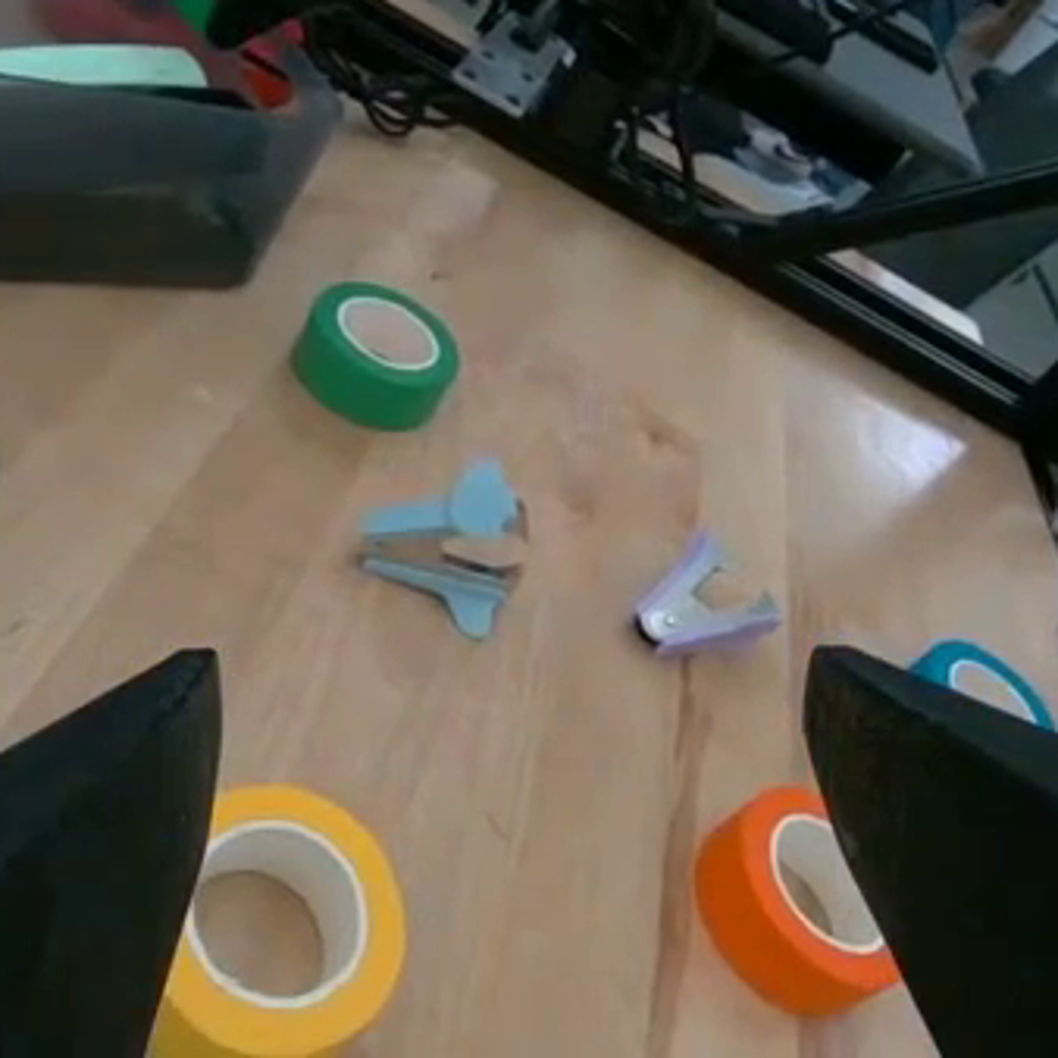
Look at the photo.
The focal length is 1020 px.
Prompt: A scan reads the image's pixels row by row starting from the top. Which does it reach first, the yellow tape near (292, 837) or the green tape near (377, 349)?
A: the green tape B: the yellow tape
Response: A

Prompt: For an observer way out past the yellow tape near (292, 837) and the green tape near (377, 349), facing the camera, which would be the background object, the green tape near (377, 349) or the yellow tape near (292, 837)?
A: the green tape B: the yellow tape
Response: B

